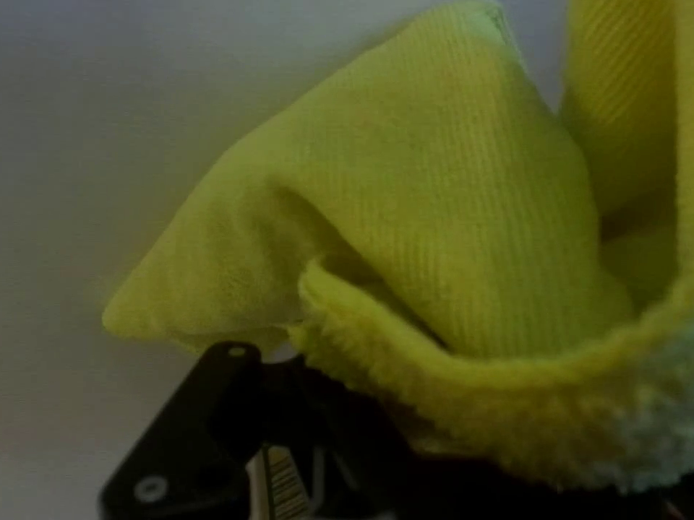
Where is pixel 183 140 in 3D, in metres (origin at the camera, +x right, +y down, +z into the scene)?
(-0.052, -0.038, 0.167)

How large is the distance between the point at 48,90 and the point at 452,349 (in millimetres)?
133

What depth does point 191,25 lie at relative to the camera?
14.5 cm

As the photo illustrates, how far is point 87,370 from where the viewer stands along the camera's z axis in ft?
0.761

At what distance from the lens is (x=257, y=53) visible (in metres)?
0.154

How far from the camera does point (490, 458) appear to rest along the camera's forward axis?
88 mm

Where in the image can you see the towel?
(455, 195)

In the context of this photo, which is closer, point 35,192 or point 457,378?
point 457,378

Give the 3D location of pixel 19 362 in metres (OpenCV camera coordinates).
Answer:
(-0.141, 0.044, 0.218)

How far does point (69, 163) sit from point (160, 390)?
0.433 ft

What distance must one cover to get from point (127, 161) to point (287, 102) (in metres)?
0.055

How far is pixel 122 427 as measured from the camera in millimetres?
269

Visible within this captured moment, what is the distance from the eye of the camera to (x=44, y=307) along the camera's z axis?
0.201 metres

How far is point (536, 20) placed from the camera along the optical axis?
16.8 cm

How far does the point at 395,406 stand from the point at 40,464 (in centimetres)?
26.3

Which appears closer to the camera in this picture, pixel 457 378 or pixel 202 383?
pixel 457 378

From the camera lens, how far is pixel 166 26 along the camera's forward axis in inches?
5.63

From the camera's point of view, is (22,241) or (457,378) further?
(22,241)
